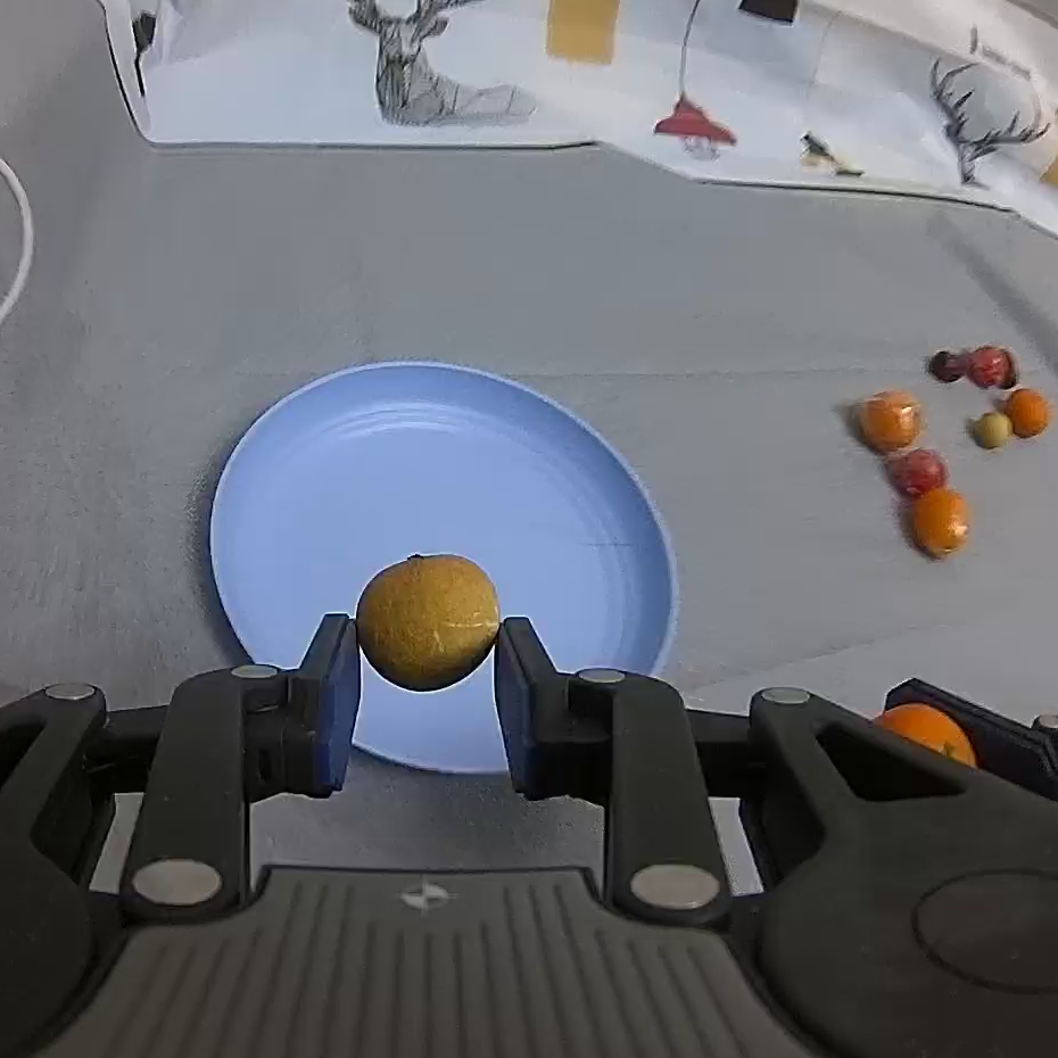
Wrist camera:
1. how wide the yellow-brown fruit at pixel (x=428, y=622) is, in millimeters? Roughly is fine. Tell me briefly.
My estimate is 24 mm.
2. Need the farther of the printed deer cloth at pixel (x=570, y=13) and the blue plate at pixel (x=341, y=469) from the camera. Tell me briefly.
The printed deer cloth is the more distant one.
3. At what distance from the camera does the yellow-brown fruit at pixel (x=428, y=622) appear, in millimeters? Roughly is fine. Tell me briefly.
About 138 mm from the camera.
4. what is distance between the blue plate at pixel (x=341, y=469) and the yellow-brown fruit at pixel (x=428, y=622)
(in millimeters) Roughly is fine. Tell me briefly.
I get 235 mm.
